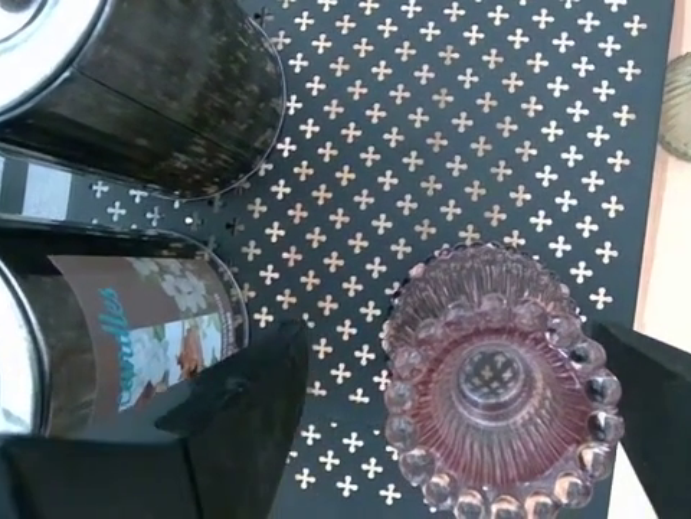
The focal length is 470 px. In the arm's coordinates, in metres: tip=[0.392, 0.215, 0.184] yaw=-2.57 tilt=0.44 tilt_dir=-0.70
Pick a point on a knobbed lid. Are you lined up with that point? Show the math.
Knobbed lid: at (16, 38)
Going straight down, the gripper lands at: (455, 345)
Error right in the image ≈ -0.086 m
Error up in the image ≈ 0.064 m
Image right, in the arm's axes = (cos(yaw), sin(yaw)) = (cos(-2.57), sin(-2.57)) = (-0.841, -0.541)
Image up, in the arm's axes = (-sin(yaw), cos(yaw)) = (0.541, -0.841)
Move = error right · image right + error up · image up = -0.086 · (-0.841, -0.541) + 0.064 · (0.541, -0.841) = (0.107, -0.007) m
Target = tip + move = (0.392, 0.215) + (0.107, -0.007) = (0.499, 0.208) m
Length of the move = √(0.107² + (-0.007)²) = 0.107 m
Lined up (within 0.02 m)? 0.107 ≥ 0.02, so no
